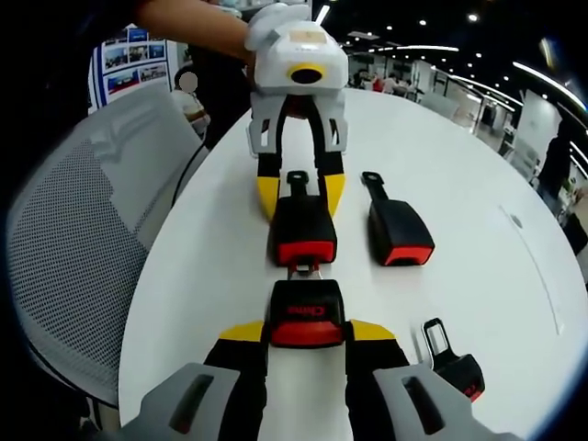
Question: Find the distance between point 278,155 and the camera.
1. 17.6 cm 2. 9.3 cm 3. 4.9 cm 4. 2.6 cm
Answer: 1

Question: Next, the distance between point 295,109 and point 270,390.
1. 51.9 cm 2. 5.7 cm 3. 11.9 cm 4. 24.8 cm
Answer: 4

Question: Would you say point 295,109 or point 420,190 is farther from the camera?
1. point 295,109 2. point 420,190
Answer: 2

